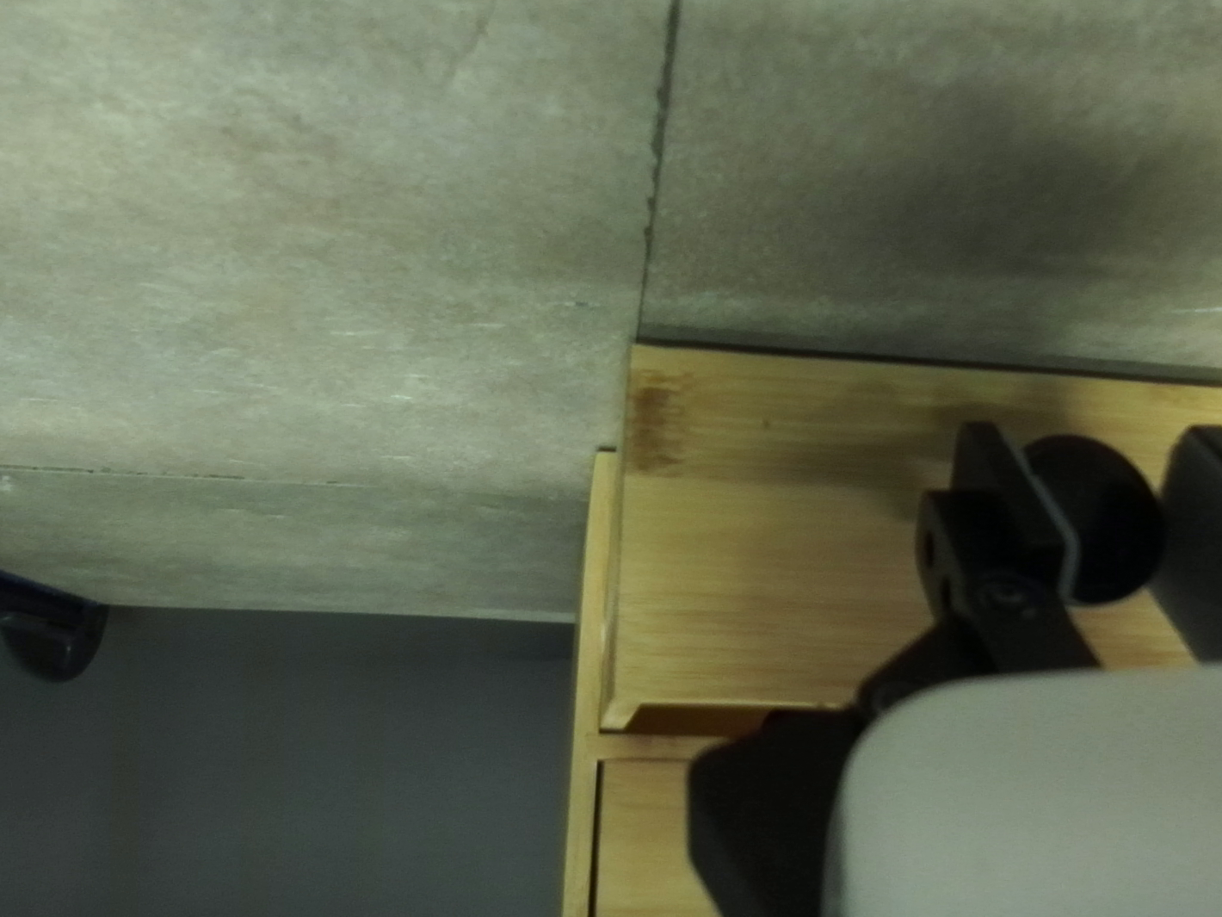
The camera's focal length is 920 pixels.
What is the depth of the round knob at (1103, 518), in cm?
15.9
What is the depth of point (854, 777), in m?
0.077
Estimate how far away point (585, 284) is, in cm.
17.5
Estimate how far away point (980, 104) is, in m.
0.126
